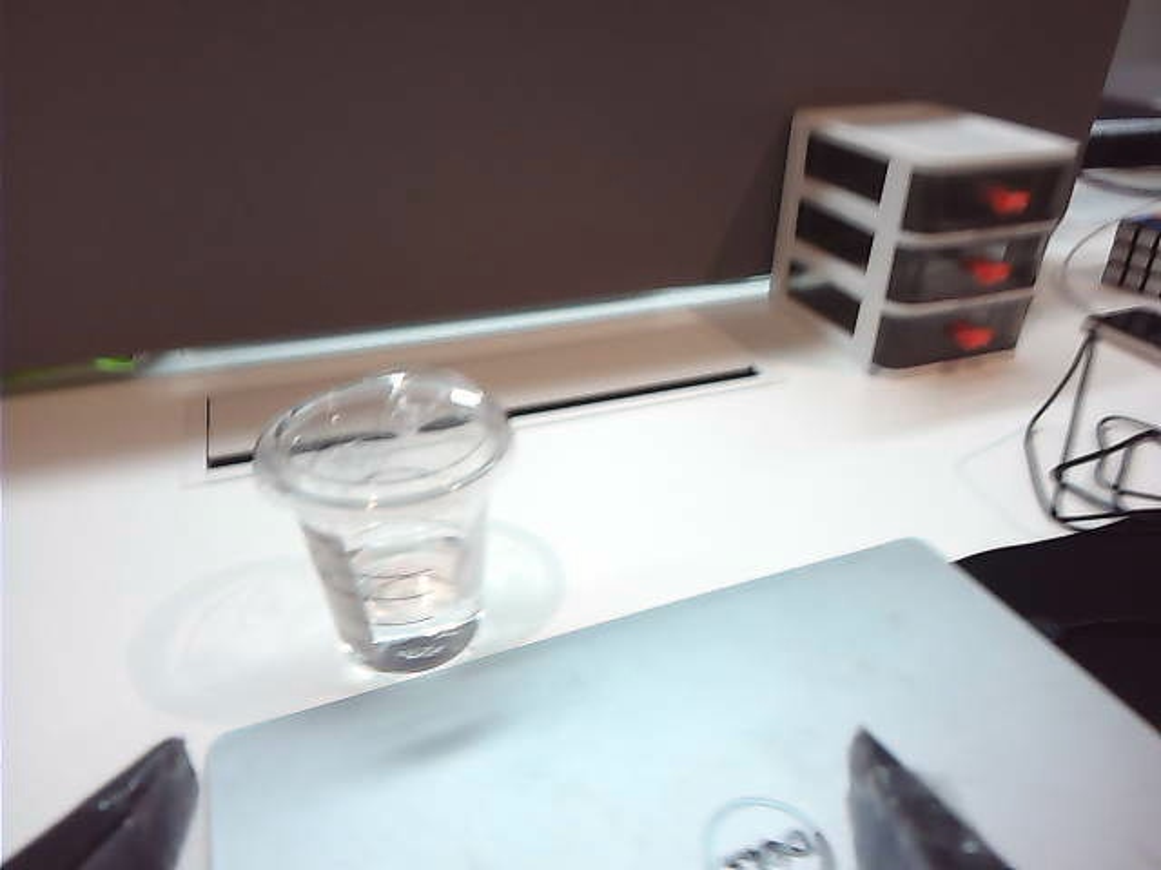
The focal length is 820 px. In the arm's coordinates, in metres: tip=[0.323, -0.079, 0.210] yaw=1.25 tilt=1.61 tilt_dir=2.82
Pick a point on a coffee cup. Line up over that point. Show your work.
Coffee cup: at (387, 517)
Spot straight below the gripper: below the picture
Gap right in the picture ≈ -0.065 m
Gap up in the picture ≈ 0.177 m
Picture right, in the arm's axes = (cos(yaw), sin(yaw)) = (cos(1.25), sin(1.25)) = (0.315, 0.949)
Picture up, in the arm's axes = (-sin(yaw), cos(yaw)) = (-0.949, 0.315)
Move = gap right × picture right + gap up × picture up = -0.065 × (0.315, 0.949) + 0.177 × (-0.949, 0.315) = (-0.188, -0.006) m
Target = tip + move = (0.323, -0.079) + (-0.188, -0.006) = (0.135, -0.085) m
Distance to move = √((-0.188)² + (-0.006)²) = 0.188 m
Lined up before the move (within 0.02 m)? 0.188 ≥ 0.02, so no
